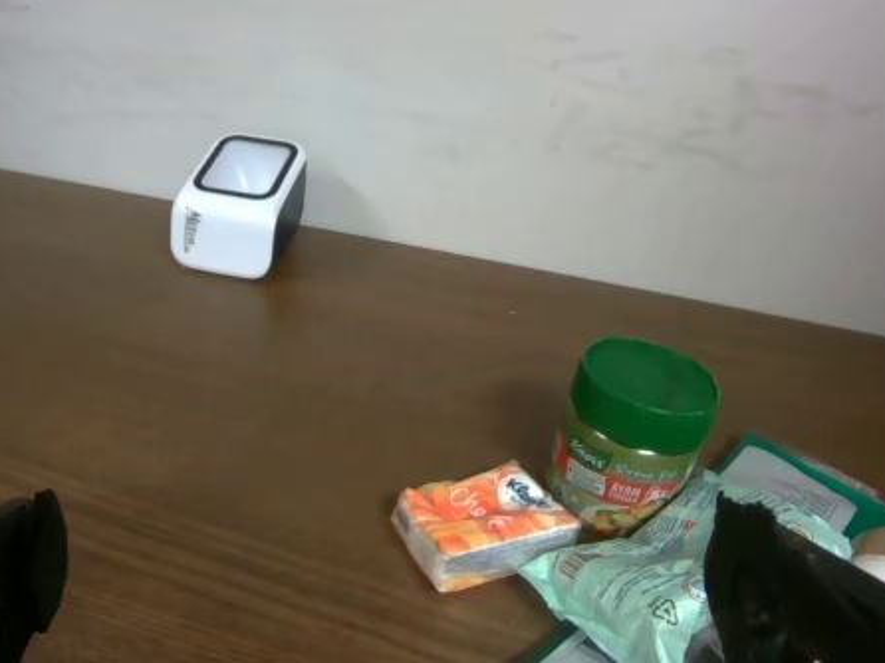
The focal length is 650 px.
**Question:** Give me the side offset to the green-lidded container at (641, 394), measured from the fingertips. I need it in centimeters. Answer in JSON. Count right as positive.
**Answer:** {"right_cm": 12.4}

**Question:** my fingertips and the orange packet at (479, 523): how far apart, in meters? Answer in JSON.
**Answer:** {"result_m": 0.218}

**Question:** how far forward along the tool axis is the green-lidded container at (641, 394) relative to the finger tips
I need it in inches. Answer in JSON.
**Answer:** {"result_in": 7.1}

